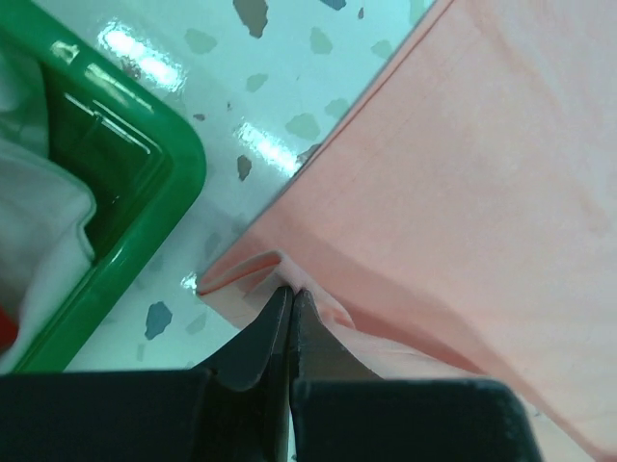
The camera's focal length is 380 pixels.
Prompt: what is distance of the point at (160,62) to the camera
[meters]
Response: 0.165m.

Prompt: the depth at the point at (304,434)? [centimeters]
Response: That's 3.0cm.

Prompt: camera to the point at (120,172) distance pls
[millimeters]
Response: 163mm, roughly.

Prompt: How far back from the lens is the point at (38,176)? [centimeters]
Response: Somewhere near 13.1cm.

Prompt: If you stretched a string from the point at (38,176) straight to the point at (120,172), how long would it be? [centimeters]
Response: It's about 3.5cm.

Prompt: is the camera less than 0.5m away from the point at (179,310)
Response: yep

